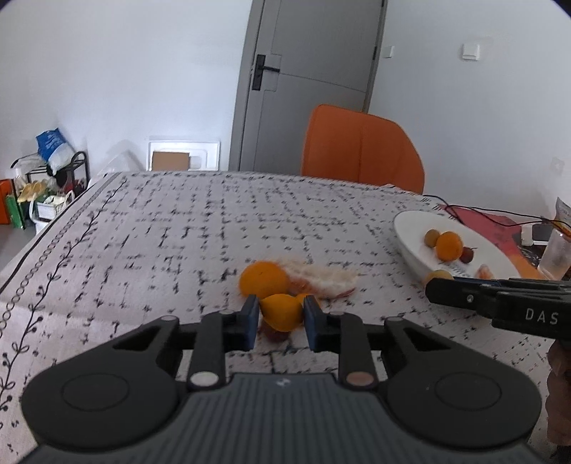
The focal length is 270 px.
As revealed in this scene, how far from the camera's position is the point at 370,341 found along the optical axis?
9.2cm

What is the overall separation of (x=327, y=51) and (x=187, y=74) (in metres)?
0.884

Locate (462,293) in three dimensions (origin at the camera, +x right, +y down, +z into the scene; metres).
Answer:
(0.114, 0.035, 0.138)

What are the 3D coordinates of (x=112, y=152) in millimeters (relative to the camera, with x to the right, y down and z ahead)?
(-1120, -565, 1415)

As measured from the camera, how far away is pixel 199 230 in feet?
0.951

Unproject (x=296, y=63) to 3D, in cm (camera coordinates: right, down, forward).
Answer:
(7.9, -107.7, 138.0)

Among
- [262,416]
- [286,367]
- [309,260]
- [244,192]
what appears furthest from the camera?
[244,192]

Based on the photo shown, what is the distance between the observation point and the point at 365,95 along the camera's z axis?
5.124 ft

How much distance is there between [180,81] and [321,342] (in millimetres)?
1680

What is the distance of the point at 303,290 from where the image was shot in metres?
0.220

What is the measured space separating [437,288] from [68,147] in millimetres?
1937

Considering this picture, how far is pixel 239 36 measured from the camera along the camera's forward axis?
122.7 centimetres

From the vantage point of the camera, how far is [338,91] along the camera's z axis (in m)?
1.521

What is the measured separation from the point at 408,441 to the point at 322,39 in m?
1.830

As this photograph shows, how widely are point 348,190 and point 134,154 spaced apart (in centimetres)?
152.6

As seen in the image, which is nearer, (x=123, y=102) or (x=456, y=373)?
(x=456, y=373)

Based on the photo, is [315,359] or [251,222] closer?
[315,359]

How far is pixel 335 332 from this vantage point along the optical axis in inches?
3.80

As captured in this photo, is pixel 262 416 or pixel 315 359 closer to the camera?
pixel 262 416

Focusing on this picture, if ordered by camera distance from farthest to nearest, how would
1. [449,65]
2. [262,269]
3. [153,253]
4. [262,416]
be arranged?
[449,65] → [153,253] → [262,269] → [262,416]

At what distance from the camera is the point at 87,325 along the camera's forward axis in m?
0.153

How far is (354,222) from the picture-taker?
367 millimetres

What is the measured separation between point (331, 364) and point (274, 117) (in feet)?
5.298
